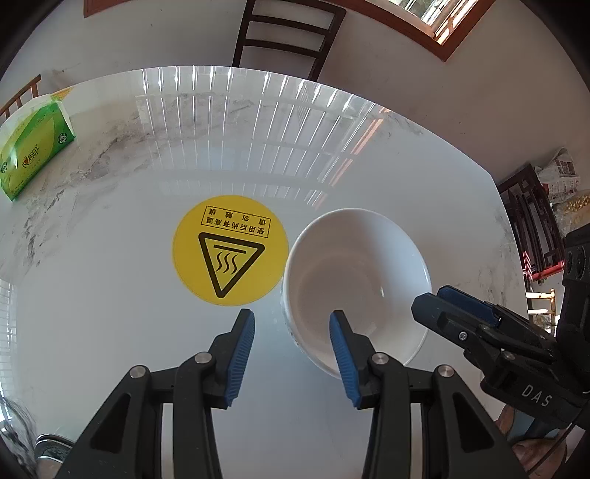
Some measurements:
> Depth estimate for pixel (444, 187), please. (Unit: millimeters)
312 millimeters.
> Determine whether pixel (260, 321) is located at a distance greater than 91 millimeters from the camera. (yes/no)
Yes.
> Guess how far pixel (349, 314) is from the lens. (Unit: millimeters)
182 millimeters.
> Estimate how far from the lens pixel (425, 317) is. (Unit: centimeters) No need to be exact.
11 centimeters.
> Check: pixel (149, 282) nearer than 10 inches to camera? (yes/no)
Yes.
